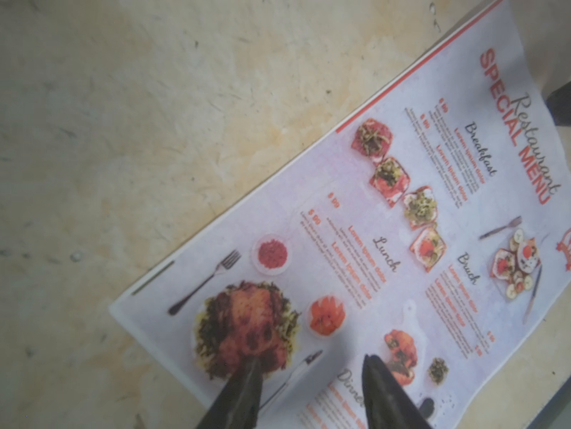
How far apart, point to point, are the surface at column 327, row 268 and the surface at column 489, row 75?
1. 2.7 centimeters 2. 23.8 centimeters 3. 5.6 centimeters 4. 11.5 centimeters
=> 4.
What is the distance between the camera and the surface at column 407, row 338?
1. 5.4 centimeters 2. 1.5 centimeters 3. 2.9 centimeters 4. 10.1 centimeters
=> 4.
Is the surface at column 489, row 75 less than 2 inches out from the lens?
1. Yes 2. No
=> 2.
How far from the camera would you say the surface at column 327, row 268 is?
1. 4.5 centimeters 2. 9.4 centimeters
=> 2.
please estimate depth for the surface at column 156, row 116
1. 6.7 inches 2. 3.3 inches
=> 2.
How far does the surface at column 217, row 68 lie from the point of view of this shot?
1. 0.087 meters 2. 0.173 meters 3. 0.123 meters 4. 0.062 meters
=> 1.
